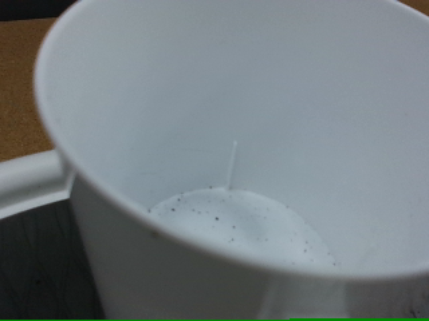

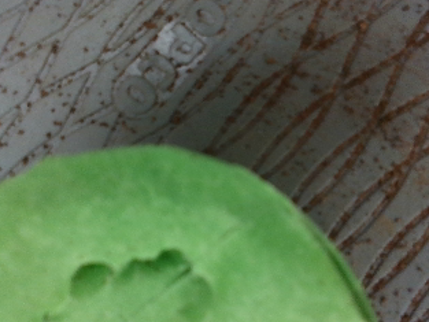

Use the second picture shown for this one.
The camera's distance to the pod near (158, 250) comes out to 1.9 inches.
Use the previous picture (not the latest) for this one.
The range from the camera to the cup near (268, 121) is 4.4 inches.
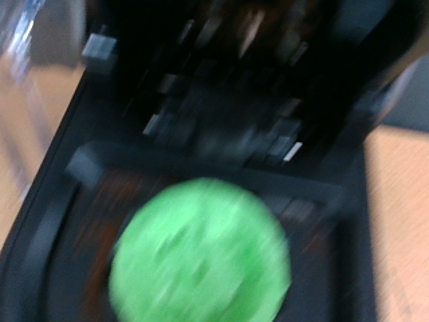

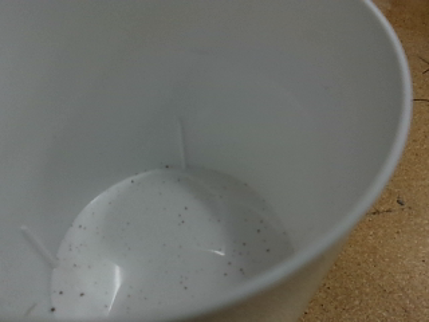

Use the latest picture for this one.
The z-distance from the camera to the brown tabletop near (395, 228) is 11.3 inches.
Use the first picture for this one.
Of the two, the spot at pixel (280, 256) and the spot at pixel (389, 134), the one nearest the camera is the spot at pixel (389, 134).
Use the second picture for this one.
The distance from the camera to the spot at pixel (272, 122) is 3.3 inches.
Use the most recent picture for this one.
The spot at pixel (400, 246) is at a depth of 11.0 inches.
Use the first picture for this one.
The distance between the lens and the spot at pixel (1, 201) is 5.2 inches.
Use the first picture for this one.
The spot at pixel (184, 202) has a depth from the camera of 5.0 inches.
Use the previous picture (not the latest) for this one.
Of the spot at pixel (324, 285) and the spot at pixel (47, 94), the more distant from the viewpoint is the spot at pixel (47, 94).
